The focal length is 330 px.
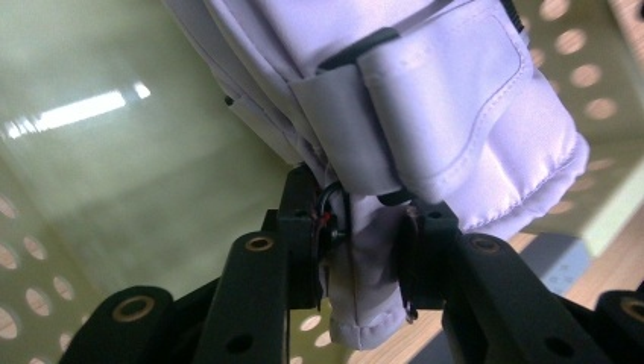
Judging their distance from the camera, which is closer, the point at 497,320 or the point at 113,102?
the point at 497,320

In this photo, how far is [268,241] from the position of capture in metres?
0.072

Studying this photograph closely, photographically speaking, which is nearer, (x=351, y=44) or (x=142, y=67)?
(x=351, y=44)

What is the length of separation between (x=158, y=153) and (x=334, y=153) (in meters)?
0.089

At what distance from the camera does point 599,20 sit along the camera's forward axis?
121 millimetres

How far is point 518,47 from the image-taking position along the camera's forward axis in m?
0.075

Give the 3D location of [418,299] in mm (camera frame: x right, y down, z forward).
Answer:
(23, 29, 80)

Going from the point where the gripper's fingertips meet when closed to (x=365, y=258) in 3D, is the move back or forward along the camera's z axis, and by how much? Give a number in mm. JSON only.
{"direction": "back", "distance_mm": 29}

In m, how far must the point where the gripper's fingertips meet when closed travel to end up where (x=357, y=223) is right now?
0.032

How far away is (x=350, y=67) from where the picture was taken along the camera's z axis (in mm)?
64

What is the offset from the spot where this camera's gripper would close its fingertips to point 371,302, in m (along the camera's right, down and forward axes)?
(0.003, 0.024, -0.026)

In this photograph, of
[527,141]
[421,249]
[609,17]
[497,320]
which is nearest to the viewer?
[497,320]

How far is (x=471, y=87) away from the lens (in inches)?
2.68

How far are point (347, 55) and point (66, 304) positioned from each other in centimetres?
12.4

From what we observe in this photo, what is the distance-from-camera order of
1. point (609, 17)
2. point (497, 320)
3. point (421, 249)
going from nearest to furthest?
point (497, 320) < point (421, 249) < point (609, 17)

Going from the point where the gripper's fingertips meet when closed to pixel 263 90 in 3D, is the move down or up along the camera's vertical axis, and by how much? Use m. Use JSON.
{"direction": "up", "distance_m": 0.029}

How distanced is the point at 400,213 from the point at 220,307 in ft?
0.161

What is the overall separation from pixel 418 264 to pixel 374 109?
0.121ft

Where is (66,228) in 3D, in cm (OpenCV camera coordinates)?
(-9.1, 1.6, 11.6)

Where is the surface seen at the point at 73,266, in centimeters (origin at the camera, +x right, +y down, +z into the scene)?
(-8.8, 3.0, 11.5)

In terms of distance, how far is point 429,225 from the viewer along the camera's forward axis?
7.3 centimetres

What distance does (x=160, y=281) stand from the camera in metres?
0.127

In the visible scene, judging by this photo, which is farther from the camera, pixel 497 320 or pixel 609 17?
pixel 609 17

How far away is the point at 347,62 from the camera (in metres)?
0.066

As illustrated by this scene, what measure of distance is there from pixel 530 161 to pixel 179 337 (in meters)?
0.103

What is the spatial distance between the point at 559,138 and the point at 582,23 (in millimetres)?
60

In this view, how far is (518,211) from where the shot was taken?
98 millimetres
